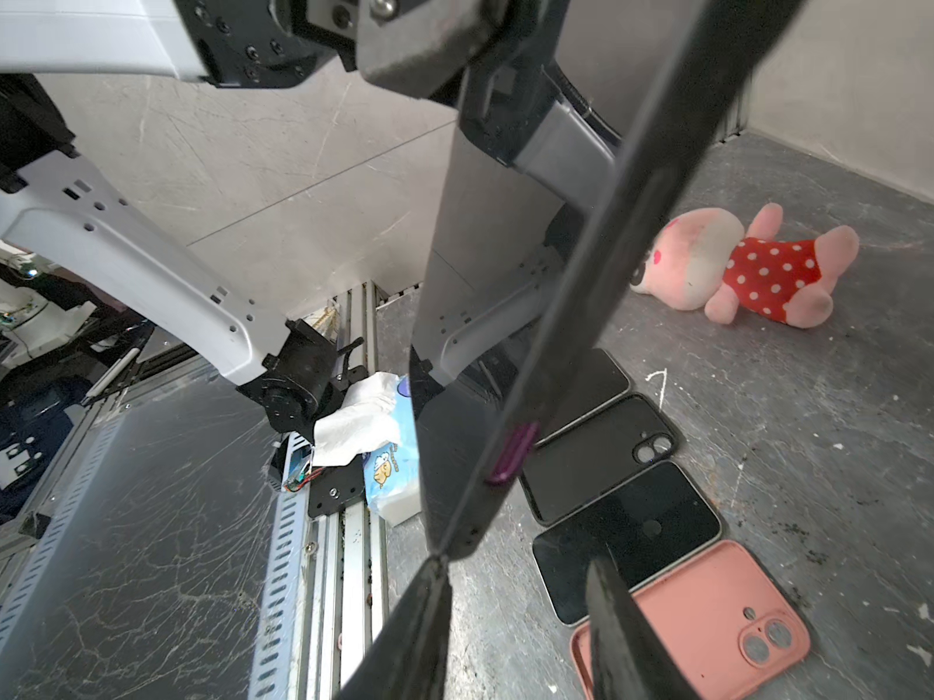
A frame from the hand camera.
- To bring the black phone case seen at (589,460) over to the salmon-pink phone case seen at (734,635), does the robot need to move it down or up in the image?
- Down
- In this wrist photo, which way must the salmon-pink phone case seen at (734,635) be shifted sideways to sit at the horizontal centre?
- Left
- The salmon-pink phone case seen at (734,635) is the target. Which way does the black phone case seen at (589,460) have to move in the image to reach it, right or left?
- Right
